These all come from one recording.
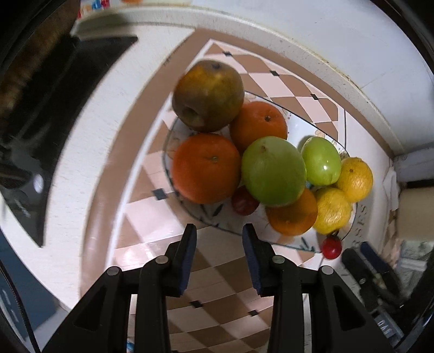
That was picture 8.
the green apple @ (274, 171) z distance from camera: 11.0 cm.
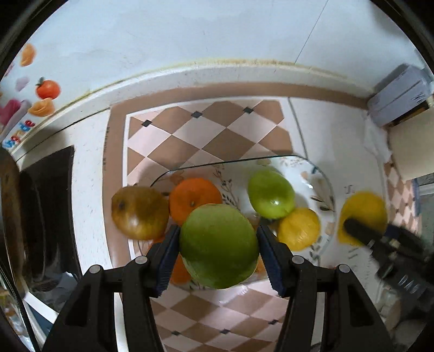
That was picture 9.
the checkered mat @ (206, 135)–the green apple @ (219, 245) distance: 18.3 cm.
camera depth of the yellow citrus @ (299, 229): 16.4 cm.
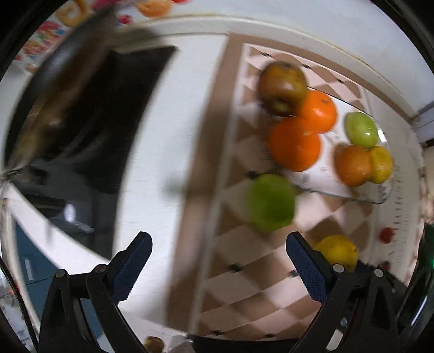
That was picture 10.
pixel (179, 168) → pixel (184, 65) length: 18.9 cm.
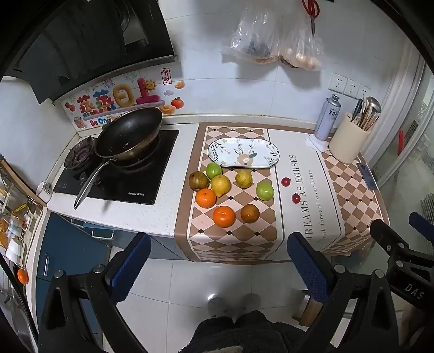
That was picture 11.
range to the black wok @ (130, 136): 65.8 cm.
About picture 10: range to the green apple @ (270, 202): 15.3 cm.
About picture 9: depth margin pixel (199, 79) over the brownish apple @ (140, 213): 10.1 cm.
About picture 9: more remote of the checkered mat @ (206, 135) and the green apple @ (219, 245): The checkered mat.
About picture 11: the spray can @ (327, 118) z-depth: 60.0 cm.
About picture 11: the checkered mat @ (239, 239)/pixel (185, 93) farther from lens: Pixel (185, 93).
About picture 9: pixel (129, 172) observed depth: 22.7 cm.
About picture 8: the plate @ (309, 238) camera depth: 18.1 cm.
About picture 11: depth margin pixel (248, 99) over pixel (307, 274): 59.8 cm.
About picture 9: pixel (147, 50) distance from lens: 16.2 cm.
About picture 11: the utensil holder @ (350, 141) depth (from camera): 52.2 cm.
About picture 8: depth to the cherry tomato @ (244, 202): 15.6 cm.
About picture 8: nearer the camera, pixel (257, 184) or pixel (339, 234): Pixel (257, 184).
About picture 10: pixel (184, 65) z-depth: 23.3 cm.
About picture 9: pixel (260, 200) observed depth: 17.8 cm.
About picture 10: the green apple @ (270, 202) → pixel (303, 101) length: 11.3 cm.
